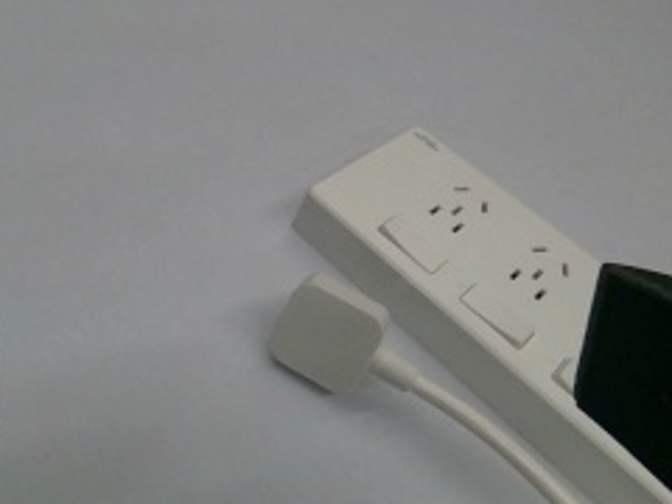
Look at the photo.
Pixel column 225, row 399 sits 21.8 cm from the camera.
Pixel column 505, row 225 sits 28.9 cm from the camera.
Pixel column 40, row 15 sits 32.5 cm from the camera.
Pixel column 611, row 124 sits 42.2 cm from the camera.
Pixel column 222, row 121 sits 31.4 cm from the camera.
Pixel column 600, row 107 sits 43.3 cm from the camera.
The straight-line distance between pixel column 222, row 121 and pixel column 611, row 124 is 25.7 cm.
